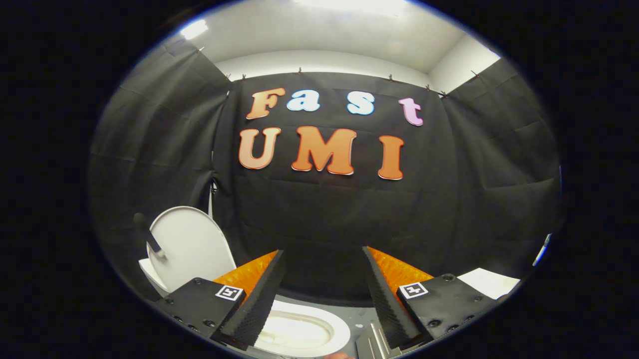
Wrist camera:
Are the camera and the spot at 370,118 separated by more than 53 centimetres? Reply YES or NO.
YES
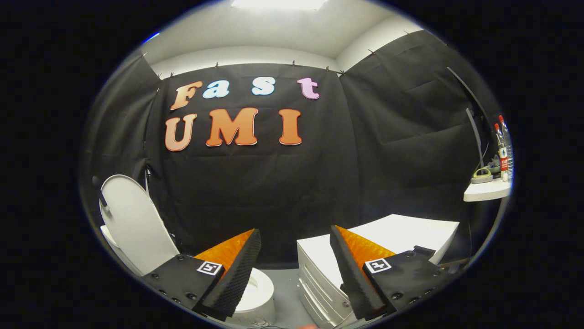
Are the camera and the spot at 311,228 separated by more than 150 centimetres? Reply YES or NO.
NO
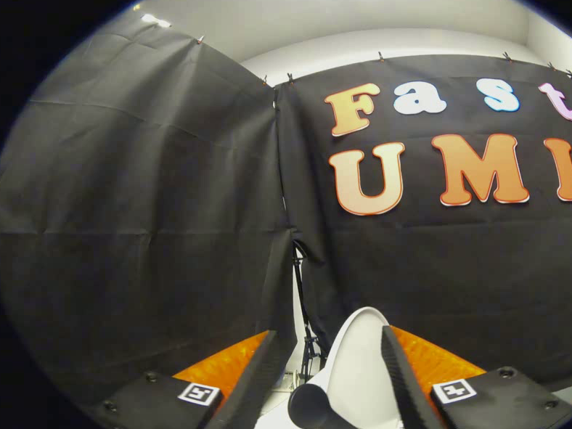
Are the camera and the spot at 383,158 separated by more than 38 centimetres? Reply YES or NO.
YES
